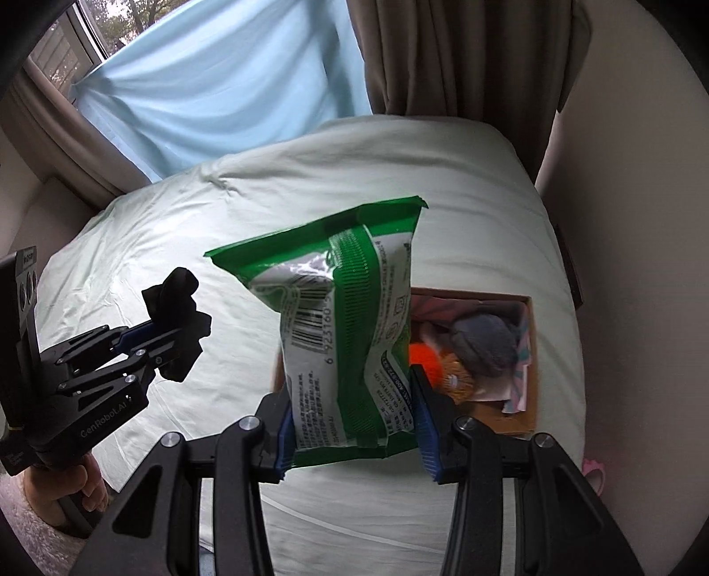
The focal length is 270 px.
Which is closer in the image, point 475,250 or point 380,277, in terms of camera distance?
point 380,277

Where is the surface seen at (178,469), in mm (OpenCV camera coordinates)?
(-48, 45, 52)

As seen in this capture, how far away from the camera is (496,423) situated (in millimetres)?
276

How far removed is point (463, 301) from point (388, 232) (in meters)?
0.27

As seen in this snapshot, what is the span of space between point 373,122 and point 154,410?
0.85 meters

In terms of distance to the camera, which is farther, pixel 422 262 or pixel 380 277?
pixel 422 262

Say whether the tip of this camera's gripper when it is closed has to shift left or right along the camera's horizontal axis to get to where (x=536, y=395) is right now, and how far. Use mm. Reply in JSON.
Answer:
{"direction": "right", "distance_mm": 202}

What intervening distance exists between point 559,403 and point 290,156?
0.76 meters

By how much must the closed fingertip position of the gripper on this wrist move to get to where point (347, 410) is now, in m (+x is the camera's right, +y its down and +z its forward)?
(-0.004, 0.000, -0.042)

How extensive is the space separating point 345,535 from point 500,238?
0.56 meters

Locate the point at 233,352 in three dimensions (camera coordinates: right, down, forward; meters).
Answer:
(-0.223, 0.091, 0.459)

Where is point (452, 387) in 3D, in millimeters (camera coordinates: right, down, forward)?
(124, 108, 319)

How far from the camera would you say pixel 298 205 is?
560 mm

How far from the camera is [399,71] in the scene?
477 mm

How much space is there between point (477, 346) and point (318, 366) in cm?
26.9

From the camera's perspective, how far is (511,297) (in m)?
0.29

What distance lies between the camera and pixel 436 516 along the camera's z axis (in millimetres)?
282

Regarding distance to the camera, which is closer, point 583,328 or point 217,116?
point 583,328

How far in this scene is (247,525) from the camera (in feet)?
0.13

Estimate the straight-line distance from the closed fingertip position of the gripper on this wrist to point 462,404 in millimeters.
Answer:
278

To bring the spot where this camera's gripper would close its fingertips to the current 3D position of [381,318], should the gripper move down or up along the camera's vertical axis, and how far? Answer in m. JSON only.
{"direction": "up", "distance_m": 0.032}

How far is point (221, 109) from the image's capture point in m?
0.75

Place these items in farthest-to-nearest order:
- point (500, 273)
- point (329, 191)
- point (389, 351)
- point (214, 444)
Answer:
point (329, 191)
point (500, 273)
point (389, 351)
point (214, 444)

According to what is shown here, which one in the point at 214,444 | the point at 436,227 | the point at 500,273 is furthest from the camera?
the point at 436,227

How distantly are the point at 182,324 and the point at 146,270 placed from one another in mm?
665

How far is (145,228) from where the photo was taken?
69.5 cm

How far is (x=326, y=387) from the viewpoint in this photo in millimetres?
85
